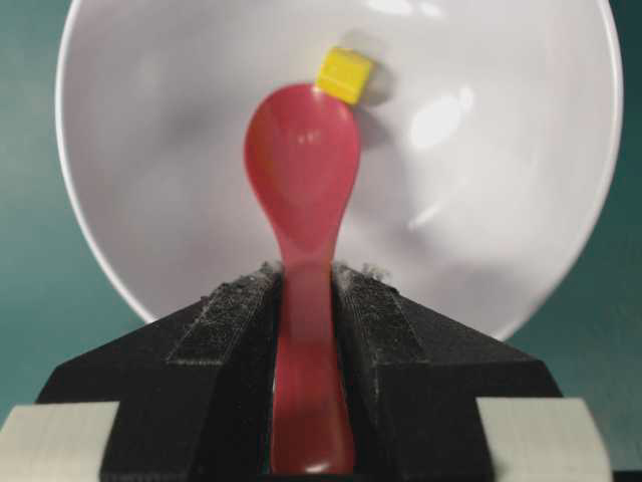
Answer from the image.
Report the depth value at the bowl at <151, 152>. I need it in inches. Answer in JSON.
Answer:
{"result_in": 8.3}
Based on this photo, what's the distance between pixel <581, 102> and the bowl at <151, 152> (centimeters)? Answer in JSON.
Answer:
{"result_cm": 12.9}
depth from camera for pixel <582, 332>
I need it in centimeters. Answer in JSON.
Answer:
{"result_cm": 23.0}
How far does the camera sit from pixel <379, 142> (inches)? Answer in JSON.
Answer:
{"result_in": 9.0}
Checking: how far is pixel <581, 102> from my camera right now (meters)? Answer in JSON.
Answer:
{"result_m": 0.170}
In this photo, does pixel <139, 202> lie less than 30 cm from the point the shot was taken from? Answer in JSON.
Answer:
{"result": true}
